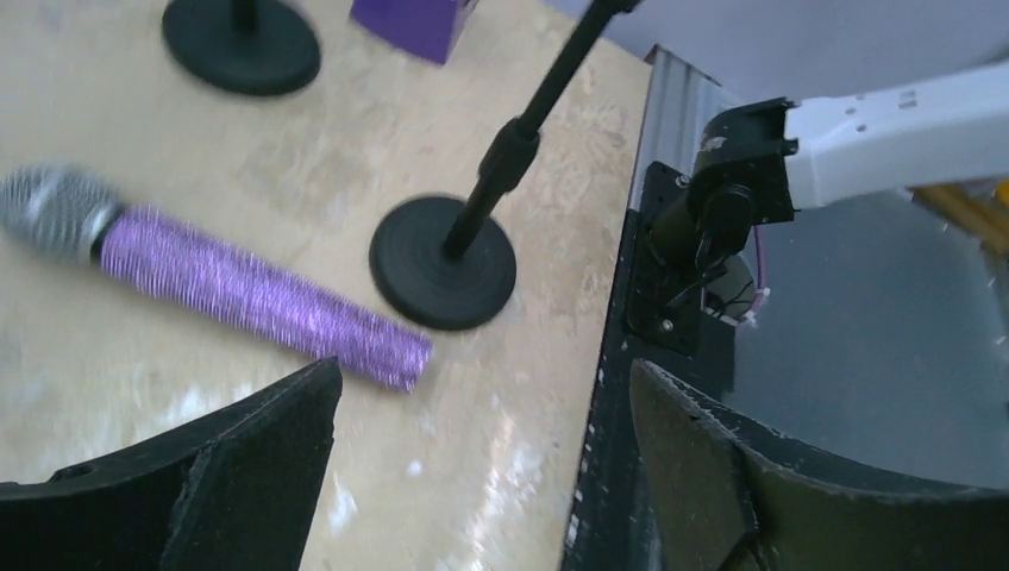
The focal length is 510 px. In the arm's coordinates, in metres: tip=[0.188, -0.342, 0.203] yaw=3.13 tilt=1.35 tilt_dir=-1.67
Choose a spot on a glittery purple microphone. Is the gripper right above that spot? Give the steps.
Glittery purple microphone: at (64, 214)
Where the gripper would land: (378, 469)
Offset right in the picture ≈ -0.179 m
Offset up in the picture ≈ 0.108 m
Picture right, in the arm's axes = (cos(yaw), sin(yaw)) = (cos(3.13), sin(3.13)) = (-1.000, 0.012)
Picture up, in the arm's axes = (-sin(yaw), cos(yaw)) = (-0.012, -1.000)
Move = offset right * picture right + offset up * picture up = -0.179 * (-1.000, 0.012) + 0.108 * (-0.012, -1.000) = (0.178, -0.110) m
Target = tip + move = (0.188, -0.342) + (0.178, -0.110) = (0.366, -0.452) m
Distance to move = sqrt(0.178^2 + (-0.110)^2) = 0.209 m
Lined up (within 0.02 m)? 0.209 >= 0.02, so no
